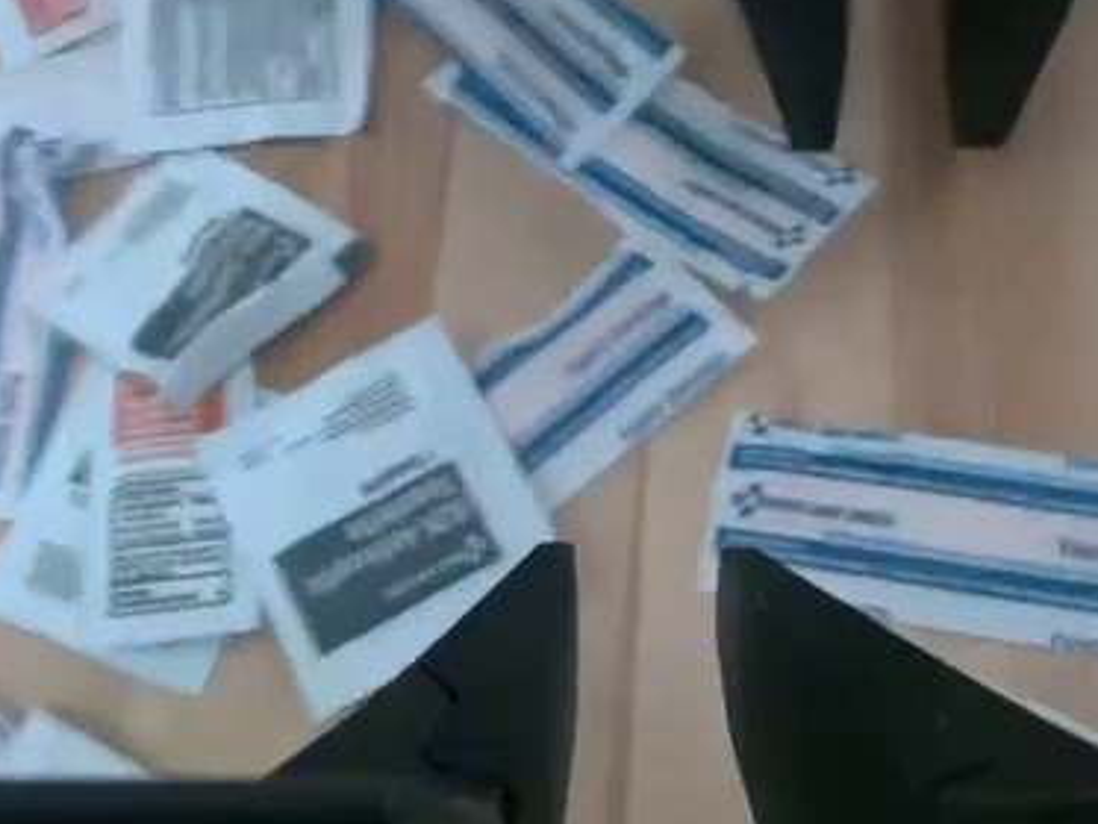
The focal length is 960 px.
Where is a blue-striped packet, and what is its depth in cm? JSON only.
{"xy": [1037, 548], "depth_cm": 16.5}
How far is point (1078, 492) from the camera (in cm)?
16.6
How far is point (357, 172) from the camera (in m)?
0.20
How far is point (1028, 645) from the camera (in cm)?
16.3
